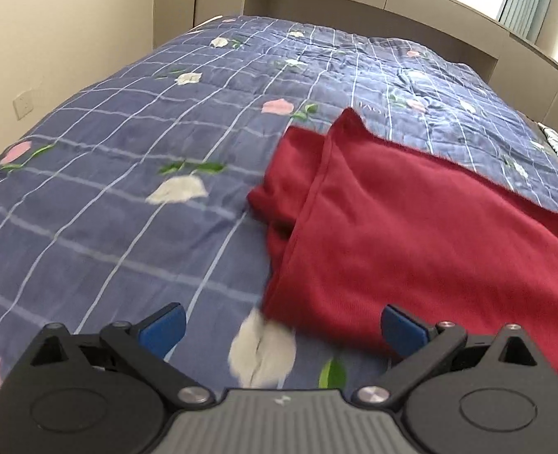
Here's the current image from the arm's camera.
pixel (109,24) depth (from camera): 43 inches
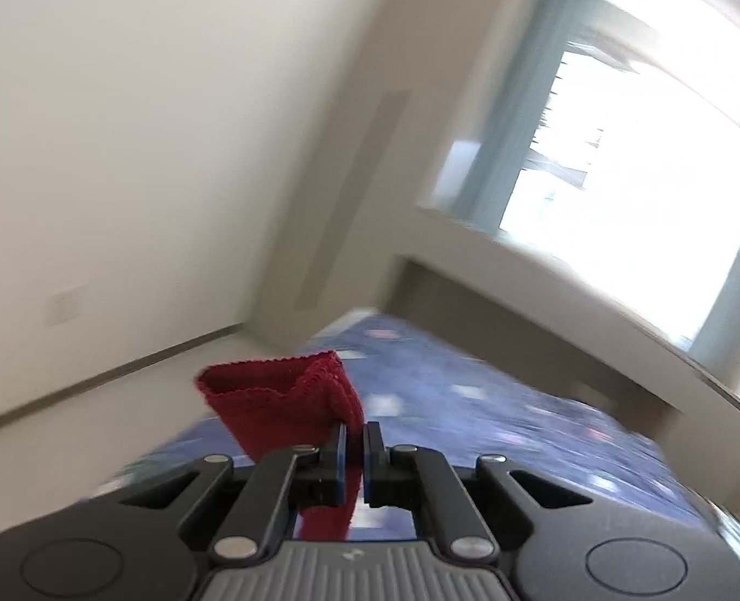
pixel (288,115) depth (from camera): 56 inches
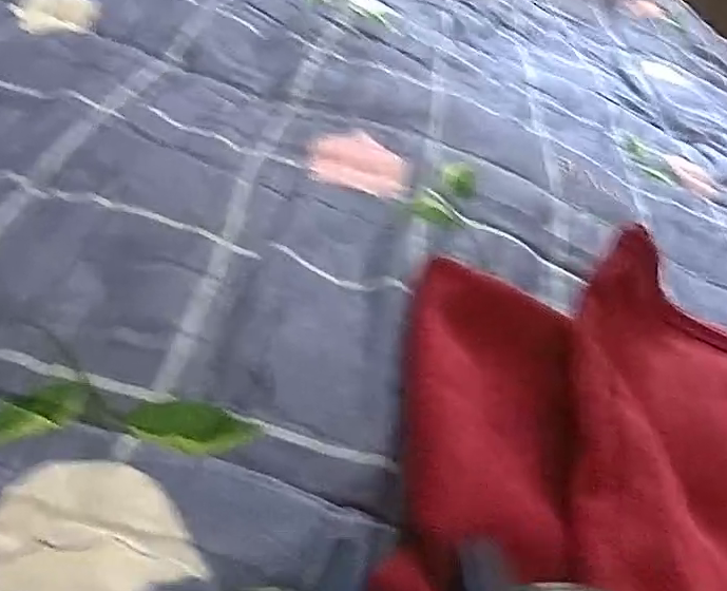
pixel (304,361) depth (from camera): 9 inches
